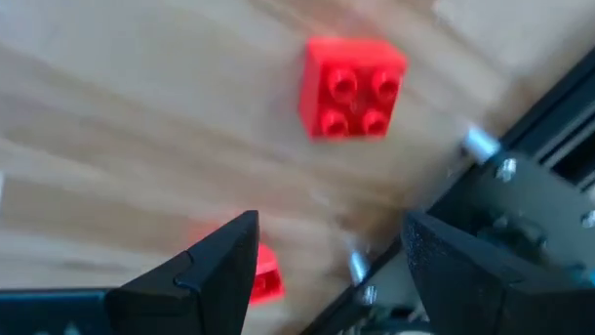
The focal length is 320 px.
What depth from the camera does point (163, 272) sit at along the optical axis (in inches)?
2.53

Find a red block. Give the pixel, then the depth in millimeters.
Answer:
[351,87], 114 millimeters

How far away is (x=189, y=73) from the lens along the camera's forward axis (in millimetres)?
118

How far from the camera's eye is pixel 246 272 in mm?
89

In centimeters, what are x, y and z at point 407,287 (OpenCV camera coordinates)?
(7.1, 7.7, 20.2)

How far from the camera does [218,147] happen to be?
141mm

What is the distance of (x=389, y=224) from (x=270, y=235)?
0.255ft

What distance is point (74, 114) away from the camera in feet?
0.386

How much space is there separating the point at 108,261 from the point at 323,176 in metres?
0.122

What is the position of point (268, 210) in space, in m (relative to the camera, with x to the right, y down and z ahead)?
(-0.015, 0.023, 0.172)

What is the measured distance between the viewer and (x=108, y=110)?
0.392ft

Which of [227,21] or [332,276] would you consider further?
[332,276]

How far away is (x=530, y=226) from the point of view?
16.3 centimetres

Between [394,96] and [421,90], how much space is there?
0.036 m

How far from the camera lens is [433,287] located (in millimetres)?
84

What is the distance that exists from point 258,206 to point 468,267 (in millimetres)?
115

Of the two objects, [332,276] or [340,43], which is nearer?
[340,43]

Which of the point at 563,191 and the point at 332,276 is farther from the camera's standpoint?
the point at 332,276
